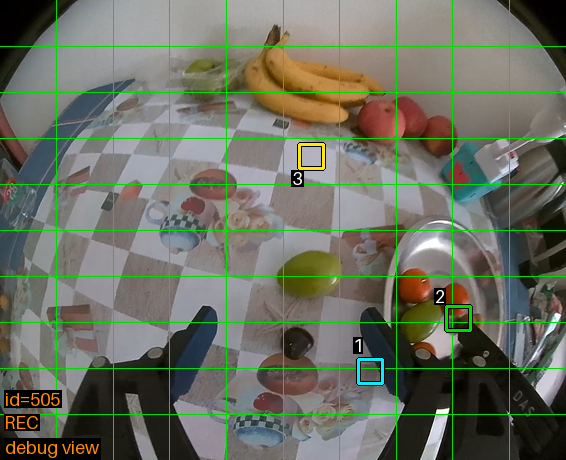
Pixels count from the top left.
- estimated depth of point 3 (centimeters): 24.3
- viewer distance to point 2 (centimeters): 20.5
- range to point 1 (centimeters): 17.2
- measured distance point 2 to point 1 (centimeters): 14.8
